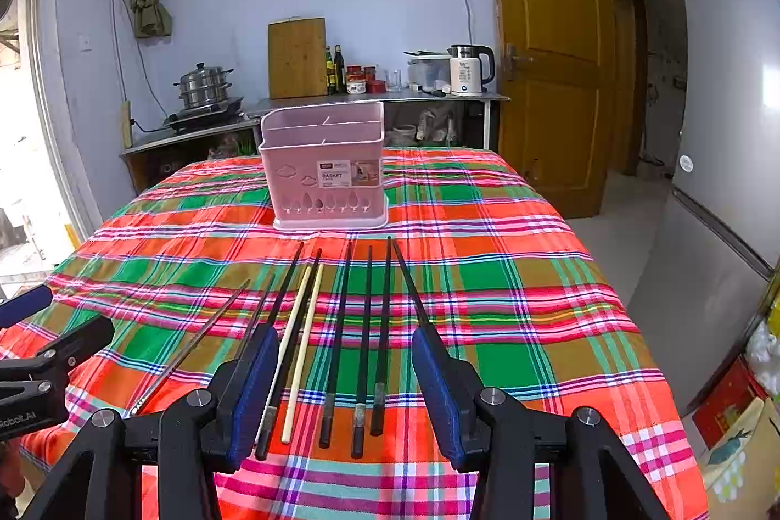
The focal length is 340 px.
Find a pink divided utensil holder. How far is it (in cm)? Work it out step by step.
Location: (321, 155)
Opposite edges: (264, 169), (381, 164)
Size in the image = √((381 - 264)² + (169 - 164)²) = 117 px
Actual size ≈ 14.0 cm
Depth = focal length · actual size / size in the image = 340 · 14.0 / 117 = 40.7 cm
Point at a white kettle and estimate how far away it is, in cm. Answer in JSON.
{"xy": [468, 80], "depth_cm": 127.7}
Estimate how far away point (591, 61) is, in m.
1.244
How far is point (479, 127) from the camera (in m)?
1.516
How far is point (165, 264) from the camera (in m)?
0.384
